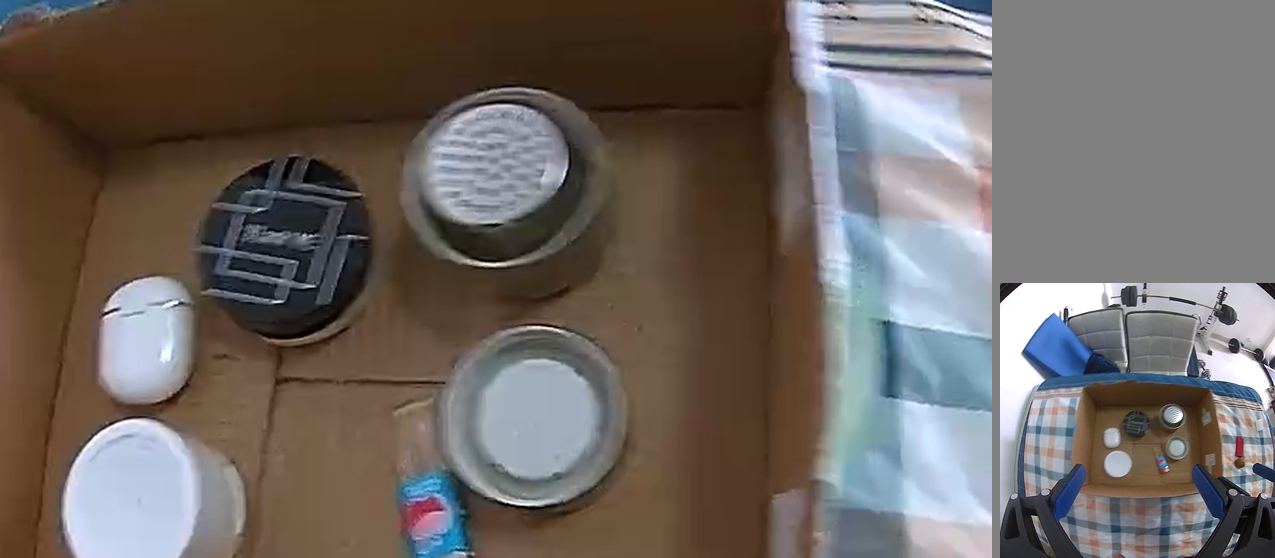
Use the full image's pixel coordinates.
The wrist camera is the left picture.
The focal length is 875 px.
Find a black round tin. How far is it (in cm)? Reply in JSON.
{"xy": [284, 265], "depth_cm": 32.9}
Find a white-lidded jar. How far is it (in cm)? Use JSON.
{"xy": [142, 507], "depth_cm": 30.9}
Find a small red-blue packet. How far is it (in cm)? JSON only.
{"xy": [434, 535], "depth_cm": 31.4}
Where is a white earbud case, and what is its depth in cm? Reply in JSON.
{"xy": [147, 339], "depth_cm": 34.3}
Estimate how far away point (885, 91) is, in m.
0.32
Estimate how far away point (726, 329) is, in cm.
31.5
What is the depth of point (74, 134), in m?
0.37
